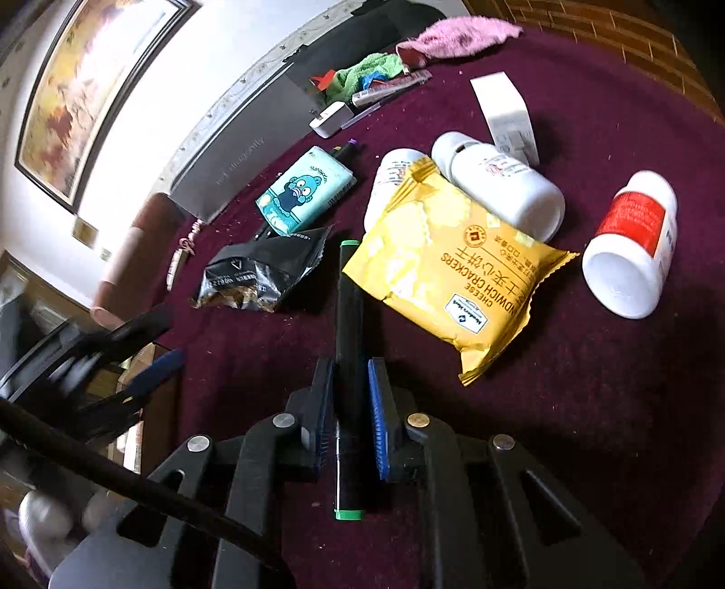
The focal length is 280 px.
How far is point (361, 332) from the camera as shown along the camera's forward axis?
0.132 meters

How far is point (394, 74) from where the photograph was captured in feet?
0.900

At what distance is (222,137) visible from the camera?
0.315 metres

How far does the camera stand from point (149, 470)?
0.176 metres

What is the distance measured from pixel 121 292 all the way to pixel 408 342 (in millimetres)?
1503

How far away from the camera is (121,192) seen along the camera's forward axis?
1407mm

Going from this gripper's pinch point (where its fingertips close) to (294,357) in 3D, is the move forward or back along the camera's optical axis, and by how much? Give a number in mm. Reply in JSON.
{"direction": "forward", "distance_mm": 34}

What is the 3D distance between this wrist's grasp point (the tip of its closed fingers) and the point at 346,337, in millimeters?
18

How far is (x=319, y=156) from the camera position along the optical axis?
20.9cm

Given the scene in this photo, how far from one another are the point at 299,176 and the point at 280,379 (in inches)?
6.24

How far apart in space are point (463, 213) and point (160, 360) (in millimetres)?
231

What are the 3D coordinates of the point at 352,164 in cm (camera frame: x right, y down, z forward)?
(0.4, -11.8, 22.7)

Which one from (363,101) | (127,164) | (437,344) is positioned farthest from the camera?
(127,164)

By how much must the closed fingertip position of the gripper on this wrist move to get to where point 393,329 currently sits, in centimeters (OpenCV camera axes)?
(2.0, -2.2, 0.2)

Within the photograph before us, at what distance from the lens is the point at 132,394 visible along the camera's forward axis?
157 mm

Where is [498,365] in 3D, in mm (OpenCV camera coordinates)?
(57, 26, 94)

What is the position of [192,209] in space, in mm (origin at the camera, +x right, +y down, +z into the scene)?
(-267, -151, 407)

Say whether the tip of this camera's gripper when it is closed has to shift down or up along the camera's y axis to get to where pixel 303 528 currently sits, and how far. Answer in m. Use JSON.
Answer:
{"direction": "down", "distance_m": 0.080}

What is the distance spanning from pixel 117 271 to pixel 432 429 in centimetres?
158.3

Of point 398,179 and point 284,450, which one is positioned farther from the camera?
point 398,179

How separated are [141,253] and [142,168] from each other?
66.8 centimetres

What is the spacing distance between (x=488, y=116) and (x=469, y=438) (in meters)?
0.137

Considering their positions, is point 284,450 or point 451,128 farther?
point 451,128

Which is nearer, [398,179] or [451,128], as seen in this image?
[398,179]

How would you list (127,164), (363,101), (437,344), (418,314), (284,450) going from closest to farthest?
(284,450), (418,314), (437,344), (363,101), (127,164)

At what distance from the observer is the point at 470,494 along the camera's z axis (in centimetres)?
4.9

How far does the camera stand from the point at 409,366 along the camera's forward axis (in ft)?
0.385
